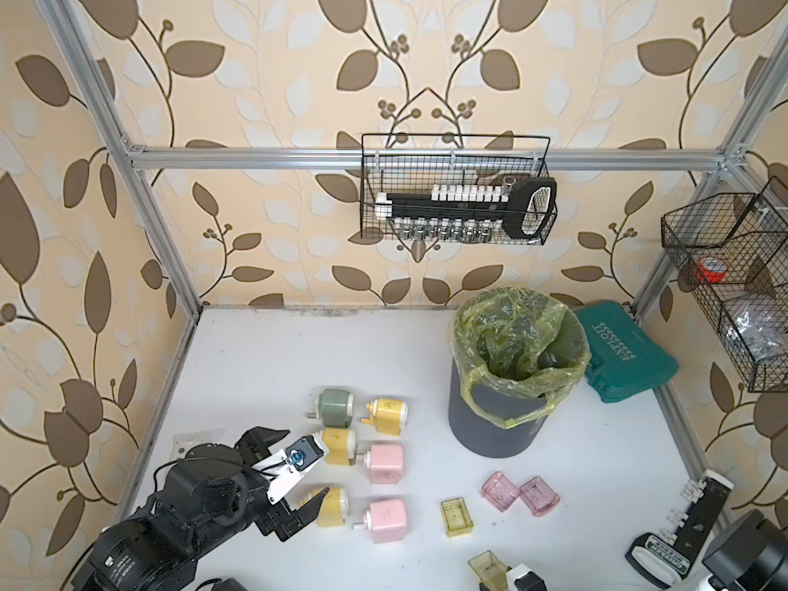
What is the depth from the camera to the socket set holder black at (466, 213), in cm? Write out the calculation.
Opposite edges: (465, 184), (468, 242)
True span ≈ 11.3 cm
Span in pixels = √((468 − 465)² + (242 − 184)²) = 58 px
Focal length ≈ 470 px
Distance = focal length × true span ÷ span in pixels = 470 × 11.3 ÷ 58 = 91.6 cm
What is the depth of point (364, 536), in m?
0.834
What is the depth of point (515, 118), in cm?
88.5
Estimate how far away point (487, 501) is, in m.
0.897
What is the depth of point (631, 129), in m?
0.900
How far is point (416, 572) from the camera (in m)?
0.829
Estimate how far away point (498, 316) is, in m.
0.859
